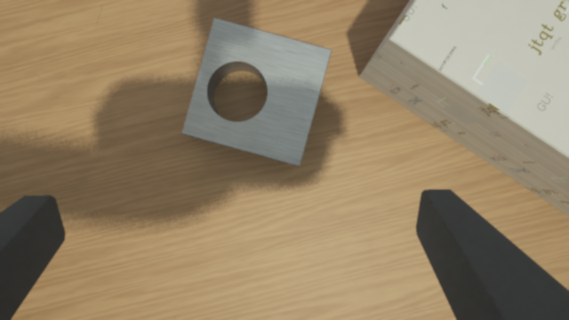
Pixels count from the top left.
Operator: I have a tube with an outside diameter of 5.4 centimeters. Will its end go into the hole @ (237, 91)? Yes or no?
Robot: No.
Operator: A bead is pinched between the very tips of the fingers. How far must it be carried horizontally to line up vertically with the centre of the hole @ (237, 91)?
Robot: 6.2 centimeters.
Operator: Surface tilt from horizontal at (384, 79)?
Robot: 90°.
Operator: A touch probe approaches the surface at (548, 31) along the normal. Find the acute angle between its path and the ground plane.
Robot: 90°.
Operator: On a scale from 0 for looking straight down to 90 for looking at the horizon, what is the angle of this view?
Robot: 1°.
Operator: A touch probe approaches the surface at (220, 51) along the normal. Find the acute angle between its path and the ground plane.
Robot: 90°.
